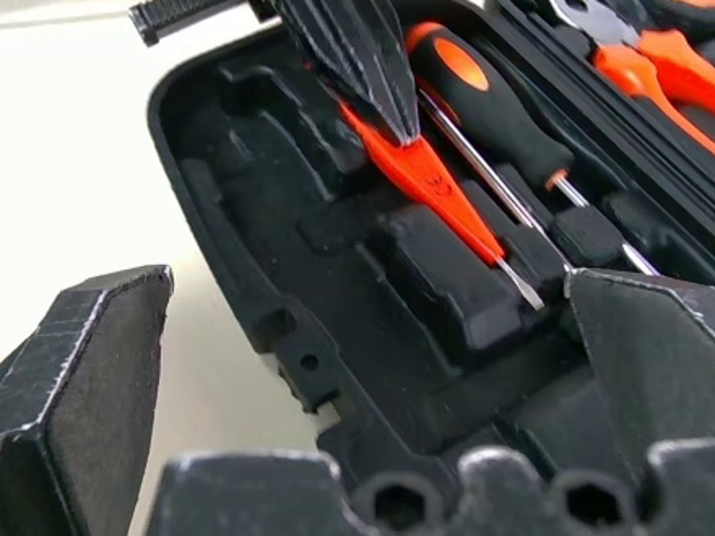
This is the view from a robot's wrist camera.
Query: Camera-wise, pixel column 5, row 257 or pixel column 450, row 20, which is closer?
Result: Pixel column 5, row 257
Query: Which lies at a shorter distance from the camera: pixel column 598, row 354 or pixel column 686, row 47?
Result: Pixel column 598, row 354
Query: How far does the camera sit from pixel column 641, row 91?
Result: 23.2 cm
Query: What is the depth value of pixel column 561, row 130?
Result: 22.5 cm
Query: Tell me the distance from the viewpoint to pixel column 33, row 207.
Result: 21.4 cm
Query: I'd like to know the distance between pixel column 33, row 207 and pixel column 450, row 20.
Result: 16.9 cm
